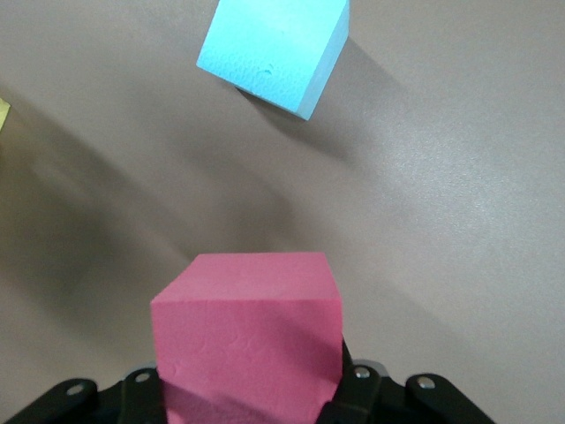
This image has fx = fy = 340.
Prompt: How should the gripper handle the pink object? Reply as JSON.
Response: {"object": "pink object", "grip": "opposite sides", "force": "gentle", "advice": "keep it level and avoid squeezing too hard"}

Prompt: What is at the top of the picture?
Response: A light blue block

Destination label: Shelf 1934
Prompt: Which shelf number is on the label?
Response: The label says shelf 1934.

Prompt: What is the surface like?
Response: It is a plain, smooth greyish surface with soft shadows on it.

Prompt: What's the distance to the point at (379, 396) from the camera position? Answer in a sentence.
Response: I'd say 4.1 in.

